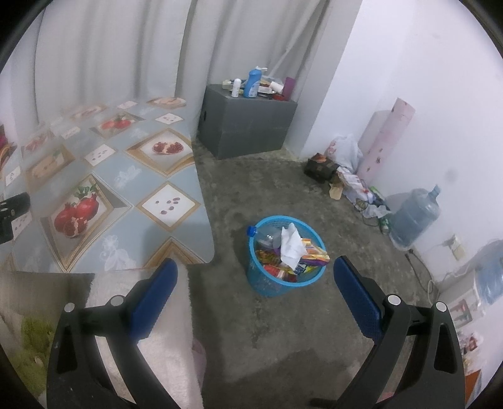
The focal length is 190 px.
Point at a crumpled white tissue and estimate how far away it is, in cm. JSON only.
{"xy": [291, 245], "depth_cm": 47.3}
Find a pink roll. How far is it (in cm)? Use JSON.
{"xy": [385, 142], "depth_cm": 108.4}
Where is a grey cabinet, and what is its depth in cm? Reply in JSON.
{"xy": [248, 126], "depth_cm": 108.4}
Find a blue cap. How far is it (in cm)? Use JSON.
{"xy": [252, 230], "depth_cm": 55.6}
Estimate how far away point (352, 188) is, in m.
1.18
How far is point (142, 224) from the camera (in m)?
0.20
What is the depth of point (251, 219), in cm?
87.8
